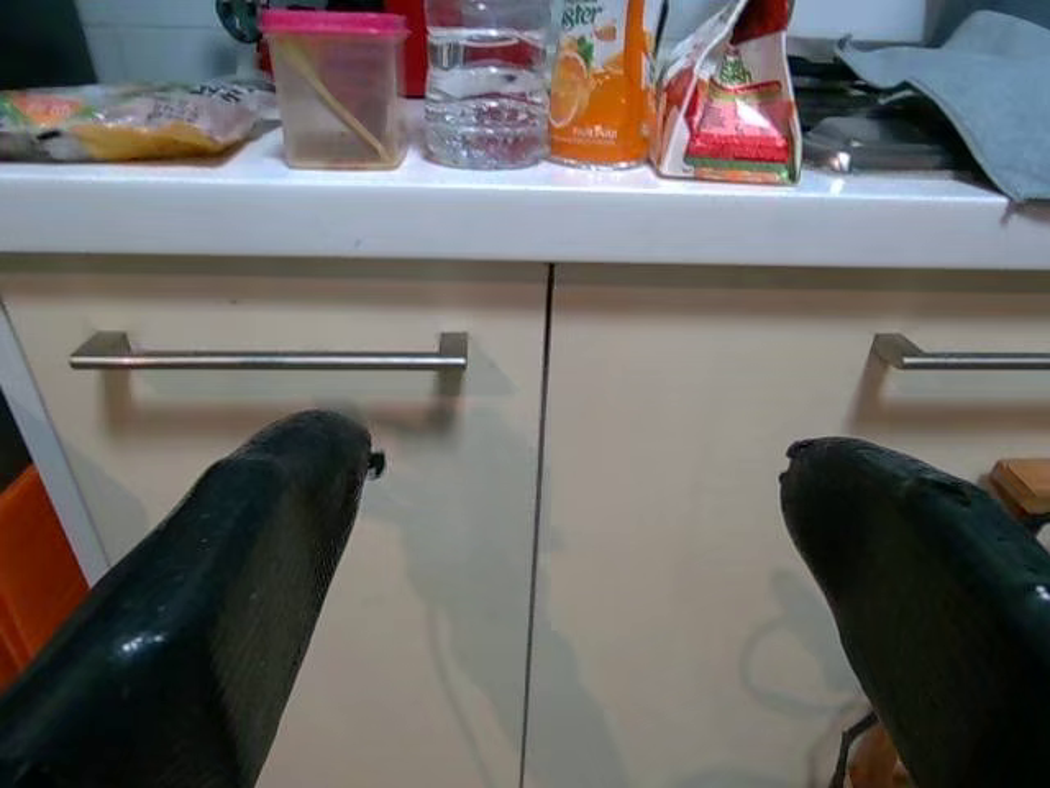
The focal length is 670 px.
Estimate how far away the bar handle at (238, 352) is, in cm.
33.6
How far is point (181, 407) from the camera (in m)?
0.368
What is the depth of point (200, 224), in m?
0.310
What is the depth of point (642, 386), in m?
0.370
